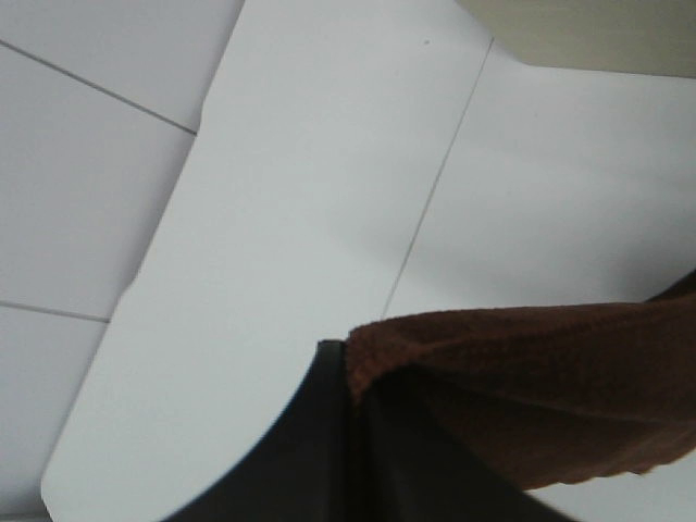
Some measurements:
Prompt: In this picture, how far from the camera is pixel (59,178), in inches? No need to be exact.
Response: 36 inches

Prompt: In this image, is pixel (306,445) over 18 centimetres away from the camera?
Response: no

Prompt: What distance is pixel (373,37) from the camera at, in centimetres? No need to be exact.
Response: 76 centimetres

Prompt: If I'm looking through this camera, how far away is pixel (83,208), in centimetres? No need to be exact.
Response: 96 centimetres

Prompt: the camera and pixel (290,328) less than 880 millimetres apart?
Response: yes

